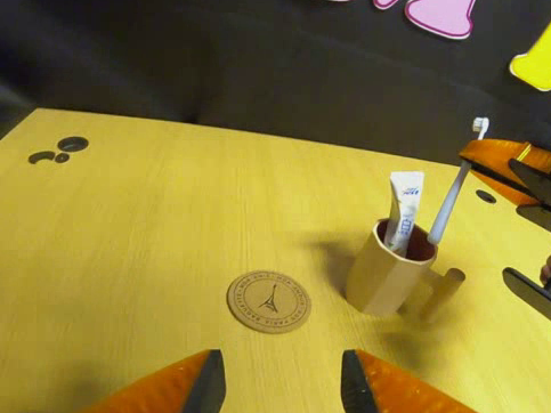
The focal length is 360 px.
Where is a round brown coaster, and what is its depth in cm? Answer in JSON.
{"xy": [269, 301], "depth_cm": 38.7}
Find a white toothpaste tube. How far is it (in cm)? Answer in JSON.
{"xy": [406, 181], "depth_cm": 36.3}
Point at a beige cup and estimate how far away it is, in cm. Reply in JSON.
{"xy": [386, 275], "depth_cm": 36.7}
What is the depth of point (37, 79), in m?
0.53
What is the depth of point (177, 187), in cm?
52.4
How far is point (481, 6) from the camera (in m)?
0.52
